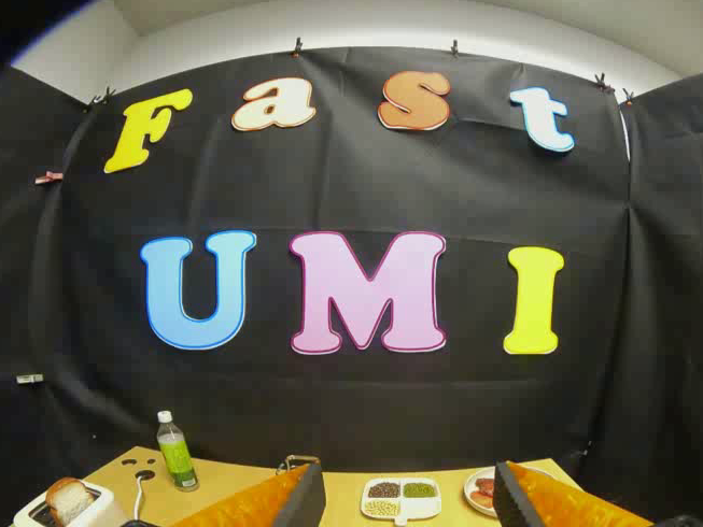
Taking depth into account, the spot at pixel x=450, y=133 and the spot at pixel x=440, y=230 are 12.9 in apart.
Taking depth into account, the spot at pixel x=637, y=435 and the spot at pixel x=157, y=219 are 60.2 in apart.
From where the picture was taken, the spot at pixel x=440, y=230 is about 33.2 in away.
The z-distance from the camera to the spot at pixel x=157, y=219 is 35.2 in.
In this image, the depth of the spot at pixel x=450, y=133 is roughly 35.0 in.
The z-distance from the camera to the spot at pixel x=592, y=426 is 29.5 in.
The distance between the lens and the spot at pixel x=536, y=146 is 34.6 in.
